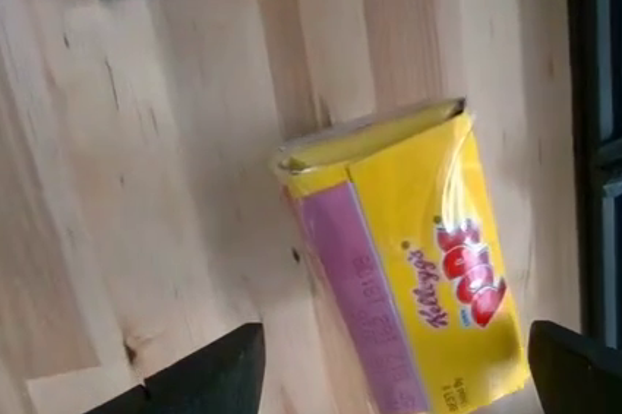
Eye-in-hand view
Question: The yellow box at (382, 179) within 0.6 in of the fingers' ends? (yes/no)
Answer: No

